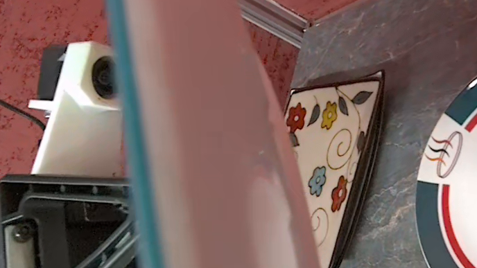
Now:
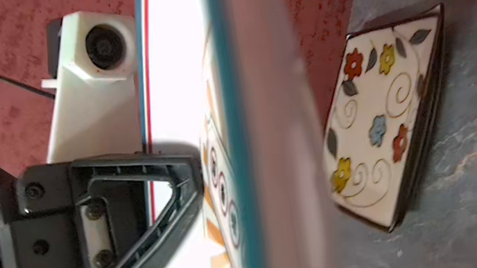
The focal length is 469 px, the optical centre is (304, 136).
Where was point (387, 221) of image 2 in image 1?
[324, 267]
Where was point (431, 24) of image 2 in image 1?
[373, 87]
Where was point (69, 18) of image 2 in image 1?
moved
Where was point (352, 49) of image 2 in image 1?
[296, 103]
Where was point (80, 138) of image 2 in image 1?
moved
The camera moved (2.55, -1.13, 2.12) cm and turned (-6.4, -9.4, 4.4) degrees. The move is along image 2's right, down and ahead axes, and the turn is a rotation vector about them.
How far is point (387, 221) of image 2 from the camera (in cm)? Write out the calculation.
Same point in image 1: (324, 267)
Lens distortion: small, but non-square pixels can throw off triangulation
Depth ≈ 46.0 cm
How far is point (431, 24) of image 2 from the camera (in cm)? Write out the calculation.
Same point in image 1: (373, 87)
Lens distortion: small, but non-square pixels can throw off triangulation
Depth ≈ 47.2 cm
